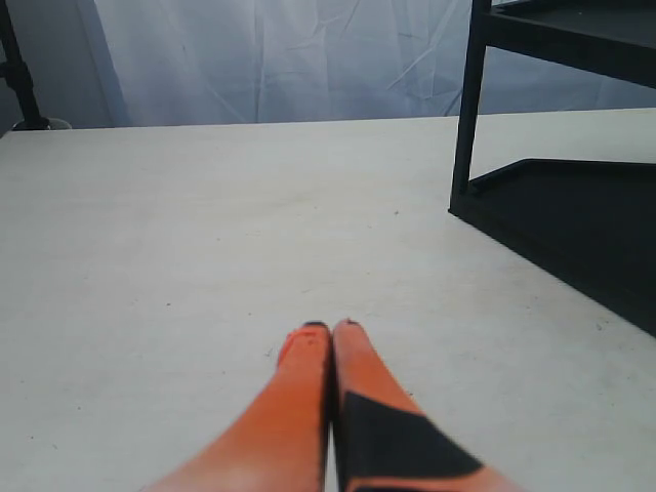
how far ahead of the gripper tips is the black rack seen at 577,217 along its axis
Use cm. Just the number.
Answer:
34.3
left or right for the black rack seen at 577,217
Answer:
right
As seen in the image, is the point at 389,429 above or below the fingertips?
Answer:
below
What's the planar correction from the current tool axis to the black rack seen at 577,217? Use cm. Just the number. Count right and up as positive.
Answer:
[23.2, -8.9]
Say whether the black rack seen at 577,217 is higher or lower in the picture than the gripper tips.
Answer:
higher
